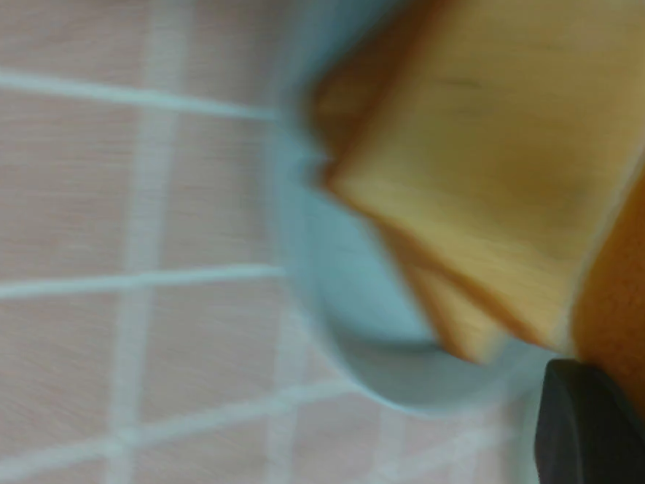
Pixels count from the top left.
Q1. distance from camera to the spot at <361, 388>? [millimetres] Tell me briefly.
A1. Seen from the camera, the spot at <361, 388> lies at a depth of 198 millimetres.

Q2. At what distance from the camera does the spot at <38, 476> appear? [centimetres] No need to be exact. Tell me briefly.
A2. Looking through the camera, the spot at <38, 476> is about 14 centimetres away.

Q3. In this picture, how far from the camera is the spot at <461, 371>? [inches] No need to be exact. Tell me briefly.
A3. The spot at <461, 371> appears at a camera distance of 9 inches.

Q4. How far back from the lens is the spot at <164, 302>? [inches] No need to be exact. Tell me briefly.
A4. The distance between the lens and the spot at <164, 302> is 6 inches.

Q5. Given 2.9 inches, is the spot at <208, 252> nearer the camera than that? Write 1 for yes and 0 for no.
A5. 0

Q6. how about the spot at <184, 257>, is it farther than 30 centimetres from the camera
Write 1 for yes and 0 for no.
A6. 0

